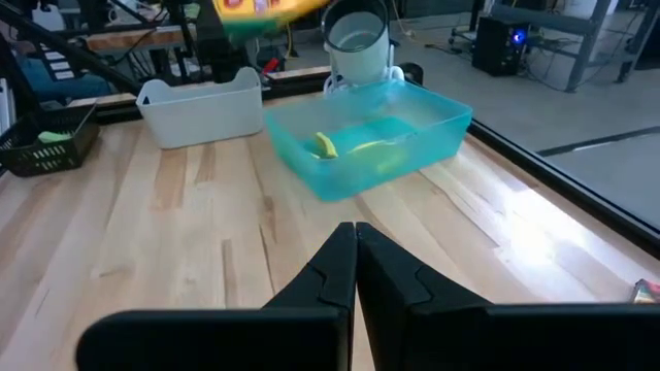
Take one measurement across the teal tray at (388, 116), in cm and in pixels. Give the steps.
Actual size: about 27.1 cm
Edge pixels: (281, 159), (472, 113)
Size in pixels = sqrt((472 - 281)^2 + (159 - 113)^2) = 196 px
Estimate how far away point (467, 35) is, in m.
3.973
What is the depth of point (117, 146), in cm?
57.4
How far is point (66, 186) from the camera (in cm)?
47.7
